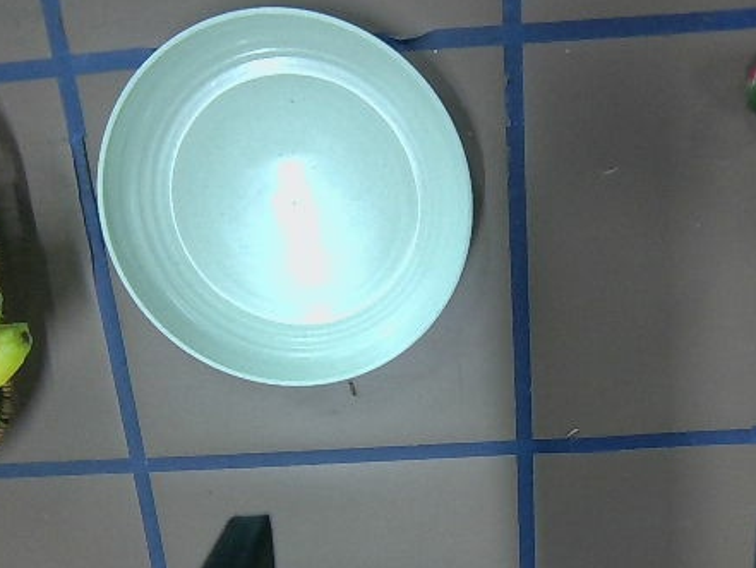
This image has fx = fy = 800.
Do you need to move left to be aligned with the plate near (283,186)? yes
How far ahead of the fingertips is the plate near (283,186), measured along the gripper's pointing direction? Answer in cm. 29.2 centimeters
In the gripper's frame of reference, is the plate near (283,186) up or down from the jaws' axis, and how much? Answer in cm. up: 6.0 centimeters
